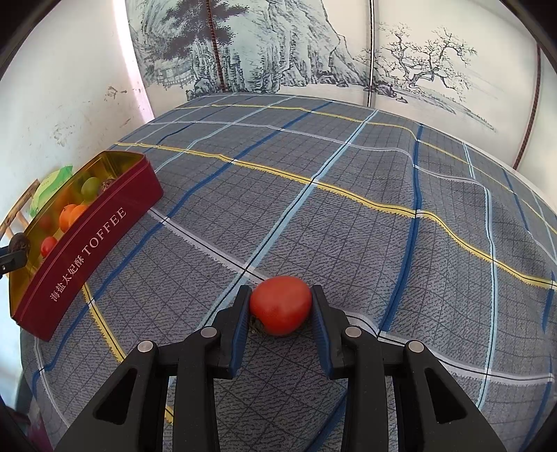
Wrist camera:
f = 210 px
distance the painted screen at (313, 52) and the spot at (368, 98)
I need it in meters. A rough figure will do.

Roughly 0.21 m

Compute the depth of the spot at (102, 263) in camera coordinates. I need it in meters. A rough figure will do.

Roughly 0.16 m

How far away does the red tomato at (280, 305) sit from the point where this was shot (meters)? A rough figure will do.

Roughly 0.10 m

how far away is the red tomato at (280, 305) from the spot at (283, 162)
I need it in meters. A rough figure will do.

Roughly 0.17 m

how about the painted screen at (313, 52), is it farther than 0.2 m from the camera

Yep

